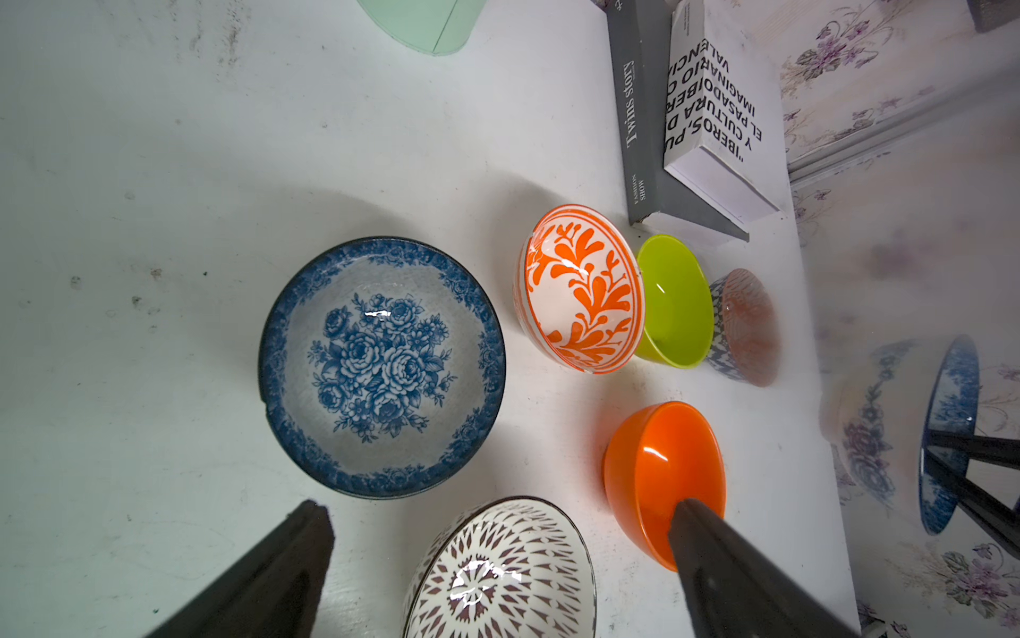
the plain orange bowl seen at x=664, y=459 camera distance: 12 inches
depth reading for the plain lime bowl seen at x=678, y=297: 14 inches
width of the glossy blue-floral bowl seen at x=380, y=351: 5 inches
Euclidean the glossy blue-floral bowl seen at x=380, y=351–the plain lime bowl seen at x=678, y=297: 11 inches
